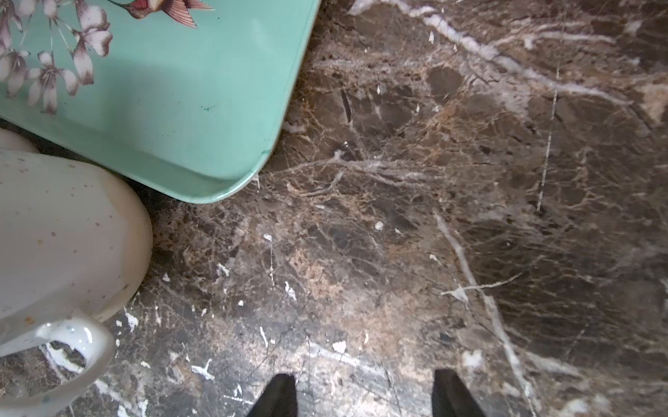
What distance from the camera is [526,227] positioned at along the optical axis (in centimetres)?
14.2

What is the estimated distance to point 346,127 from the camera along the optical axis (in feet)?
0.571

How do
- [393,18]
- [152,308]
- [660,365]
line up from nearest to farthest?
[660,365] < [393,18] < [152,308]

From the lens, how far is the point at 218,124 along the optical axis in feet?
0.650

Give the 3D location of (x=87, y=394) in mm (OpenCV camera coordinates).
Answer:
(-149, 106, 234)

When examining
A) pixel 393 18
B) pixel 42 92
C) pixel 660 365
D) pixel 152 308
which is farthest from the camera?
pixel 42 92

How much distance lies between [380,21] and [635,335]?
0.554 feet

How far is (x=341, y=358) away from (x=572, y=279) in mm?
108

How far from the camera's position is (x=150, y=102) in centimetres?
21.7

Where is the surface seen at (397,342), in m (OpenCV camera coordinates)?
(0.030, 0.058, 0.162)

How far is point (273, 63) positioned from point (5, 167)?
0.121m

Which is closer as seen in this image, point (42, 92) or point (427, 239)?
point (427, 239)

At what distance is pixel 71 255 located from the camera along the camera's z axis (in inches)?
6.56

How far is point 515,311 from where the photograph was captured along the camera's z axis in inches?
5.63

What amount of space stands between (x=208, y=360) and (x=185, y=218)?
7.5 cm

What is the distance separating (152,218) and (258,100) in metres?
0.095

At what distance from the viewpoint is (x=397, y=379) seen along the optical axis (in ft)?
0.530

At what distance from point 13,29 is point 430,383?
351 mm

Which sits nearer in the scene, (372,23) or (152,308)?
(372,23)

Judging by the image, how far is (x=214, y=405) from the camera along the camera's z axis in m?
0.198

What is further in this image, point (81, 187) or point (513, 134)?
point (81, 187)

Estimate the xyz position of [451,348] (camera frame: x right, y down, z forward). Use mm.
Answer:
(53, 58, 153)

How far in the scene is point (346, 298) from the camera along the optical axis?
0.563ft
